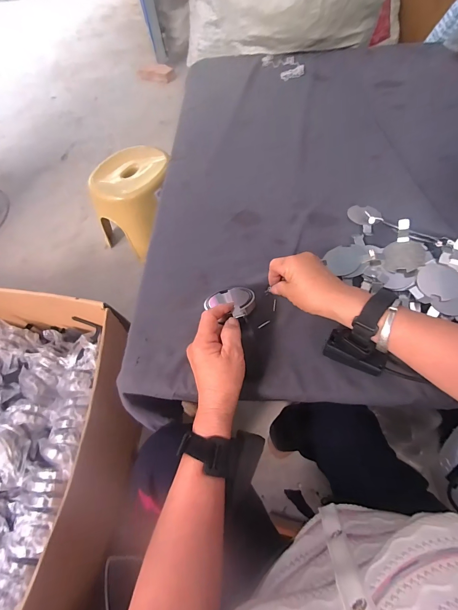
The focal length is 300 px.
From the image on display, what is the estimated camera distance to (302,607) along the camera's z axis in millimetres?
226

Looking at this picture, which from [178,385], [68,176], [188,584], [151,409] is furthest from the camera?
[68,176]

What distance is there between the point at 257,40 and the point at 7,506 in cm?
123.4

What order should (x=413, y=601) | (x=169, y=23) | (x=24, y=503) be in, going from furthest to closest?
(x=169, y=23), (x=24, y=503), (x=413, y=601)

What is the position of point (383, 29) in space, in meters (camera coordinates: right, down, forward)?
(0.776, -1.389, 1.519)

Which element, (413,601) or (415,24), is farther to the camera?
(415,24)

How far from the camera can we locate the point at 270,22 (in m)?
0.795

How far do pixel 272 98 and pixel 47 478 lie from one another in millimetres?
947

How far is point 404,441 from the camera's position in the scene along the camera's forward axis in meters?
0.669

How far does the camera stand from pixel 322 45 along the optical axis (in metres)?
0.799

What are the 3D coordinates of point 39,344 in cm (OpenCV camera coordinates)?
(-45.4, 9.4, 72.2)

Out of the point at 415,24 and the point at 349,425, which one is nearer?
the point at 349,425

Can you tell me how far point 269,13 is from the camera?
776 mm

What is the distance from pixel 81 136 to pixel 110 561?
1.911m

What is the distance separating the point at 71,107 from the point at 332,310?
2.179 meters

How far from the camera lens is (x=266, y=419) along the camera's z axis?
2.645 ft

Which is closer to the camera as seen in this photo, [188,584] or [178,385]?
[188,584]

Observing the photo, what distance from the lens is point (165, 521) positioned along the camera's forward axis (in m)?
0.283

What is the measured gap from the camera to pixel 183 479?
0.302 meters

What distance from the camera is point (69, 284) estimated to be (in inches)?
44.88

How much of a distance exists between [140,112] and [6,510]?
1961 millimetres

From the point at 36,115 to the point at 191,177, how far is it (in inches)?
71.43

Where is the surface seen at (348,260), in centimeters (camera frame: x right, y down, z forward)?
(18.3, -6.8, 46.2)
